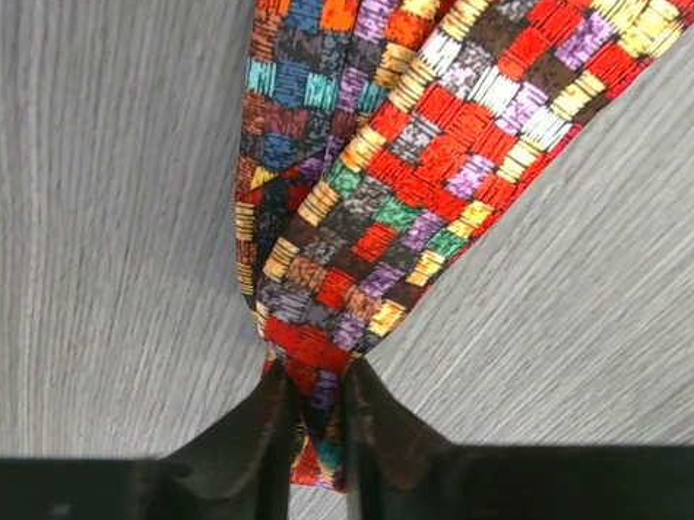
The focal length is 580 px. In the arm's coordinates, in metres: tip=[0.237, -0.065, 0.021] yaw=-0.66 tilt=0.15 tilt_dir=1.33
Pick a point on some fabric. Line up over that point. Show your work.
Fabric: pixel (427, 69)
Spot straight below the gripper: (323, 358)
Gap right in the picture ≈ 0.018 m
Gap up in the picture ≈ 0.076 m
Picture right, in the arm's axes = (cos(yaw), sin(yaw)) = (cos(-0.66), sin(-0.66)) = (0.790, -0.613)
Picture up, in the arm's axes = (-sin(yaw), cos(yaw)) = (0.613, 0.790)
Move = gap right × picture right + gap up × picture up = 0.018 × (0.790, -0.613) + 0.076 × (0.613, 0.790) = (0.061, 0.049) m
Goal = tip + move = (0.237, -0.065) + (0.061, 0.049) = (0.298, -0.016) m
Length of the move = √(0.061² + 0.049²) = 0.078 m
Lined up already (within 0.02 m)? 0.078 ≥ 0.02, so no
